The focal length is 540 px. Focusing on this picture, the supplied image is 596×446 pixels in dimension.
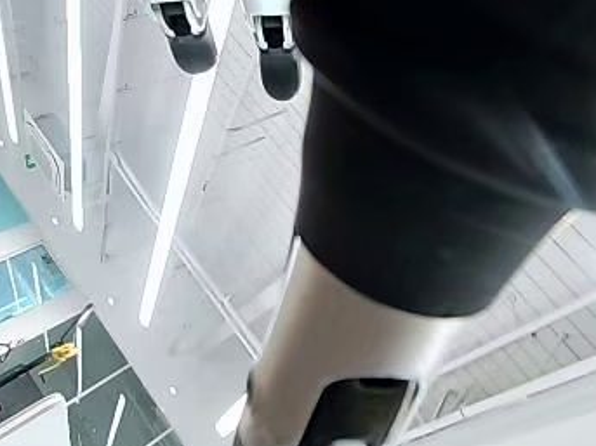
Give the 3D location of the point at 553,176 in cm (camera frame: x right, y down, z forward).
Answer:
(3.2, -0.6, 6.7)

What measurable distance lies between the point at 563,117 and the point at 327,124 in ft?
0.097

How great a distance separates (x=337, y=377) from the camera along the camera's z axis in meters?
0.087

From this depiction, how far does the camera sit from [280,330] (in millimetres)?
93

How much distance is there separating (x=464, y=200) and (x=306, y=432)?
1.95 inches

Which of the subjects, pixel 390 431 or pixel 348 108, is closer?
pixel 348 108

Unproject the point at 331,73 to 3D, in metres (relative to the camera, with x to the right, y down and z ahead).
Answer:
(0.004, -0.019, 0.069)

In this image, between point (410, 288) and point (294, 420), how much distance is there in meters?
0.032

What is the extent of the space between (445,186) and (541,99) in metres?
0.015

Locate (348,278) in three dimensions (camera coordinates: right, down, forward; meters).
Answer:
(0.007, 0.008, 0.081)

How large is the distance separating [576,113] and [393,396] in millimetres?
54

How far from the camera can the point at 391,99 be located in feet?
0.212

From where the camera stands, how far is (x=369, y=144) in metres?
0.071

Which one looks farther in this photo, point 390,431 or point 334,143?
point 390,431

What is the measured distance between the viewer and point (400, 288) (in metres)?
0.080

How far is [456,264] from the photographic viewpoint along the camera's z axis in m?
0.077

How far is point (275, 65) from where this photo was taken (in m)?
0.186

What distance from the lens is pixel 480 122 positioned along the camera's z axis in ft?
0.207

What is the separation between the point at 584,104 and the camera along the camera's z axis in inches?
2.41
